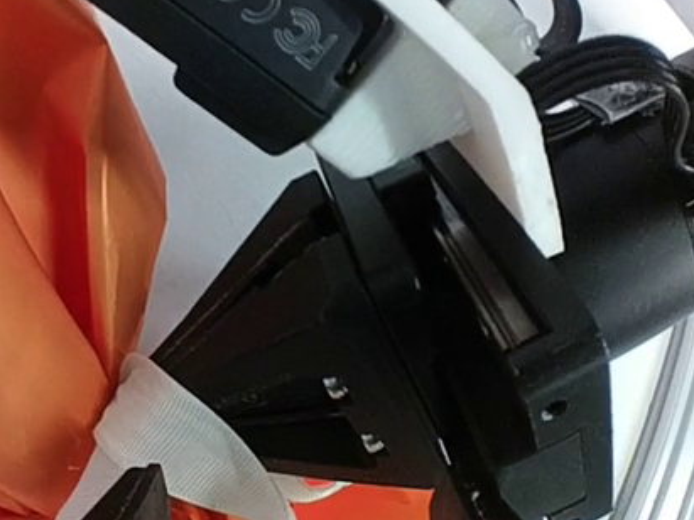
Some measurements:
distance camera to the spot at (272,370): 104 mm.
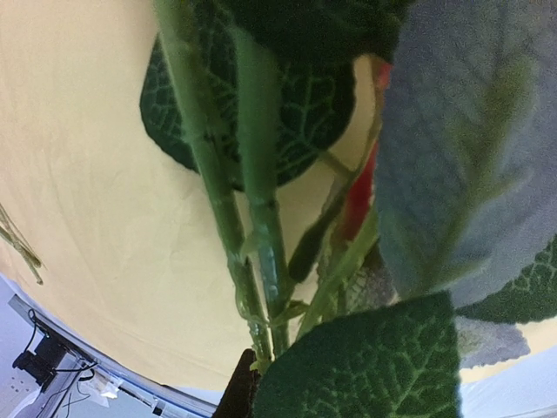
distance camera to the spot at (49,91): 72 mm.
